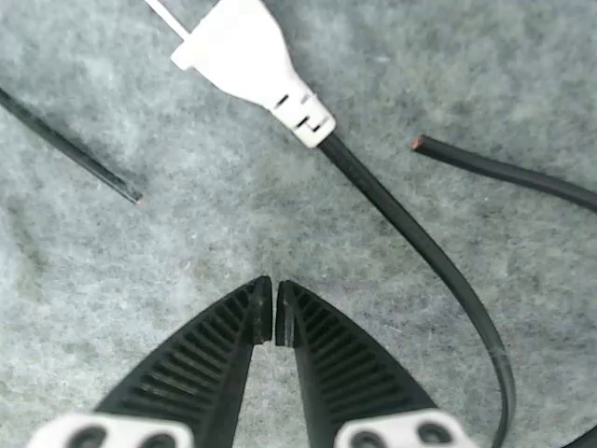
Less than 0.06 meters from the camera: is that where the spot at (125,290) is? nope
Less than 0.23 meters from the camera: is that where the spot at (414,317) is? yep
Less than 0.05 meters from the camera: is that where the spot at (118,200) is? nope
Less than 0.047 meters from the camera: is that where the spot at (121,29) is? nope
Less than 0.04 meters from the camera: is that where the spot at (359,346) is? nope
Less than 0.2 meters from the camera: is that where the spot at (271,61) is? yep
